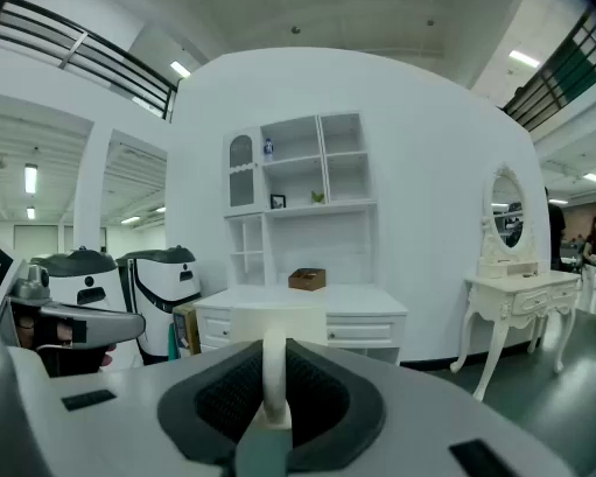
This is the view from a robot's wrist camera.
Estimate how far from the lens the surface at (284,378) is. [inches] Answer in a sentence. I'd estimate 3.5 inches.
Estimate how far from the lens the cup at (277,327) is. [inches] Answer in a sentence. I'd estimate 4.5 inches.
Estimate how far from the lens the surface at (240,152) is. [inches] Answer in a sentence. I'd estimate 45.1 inches.
Estimate how far from the lens the surface at (175,285) is. [inches] Answer in a sentence. I'd estimate 43.3 inches.
Estimate how far from the lens the surface at (175,190) is. [inches] Answer in a sentence. I'd estimate 66.7 inches.
Estimate how far from the lens the surface at (294,365) is. [inches] Answer in a sentence. I'd estimate 3.4 inches.
When you look at this picture and think about how far things are from the camera, which would you say is nearer, the surface at (177,160) or the surface at (252,141)? Answer in a sentence. The surface at (252,141) is nearer the lens.
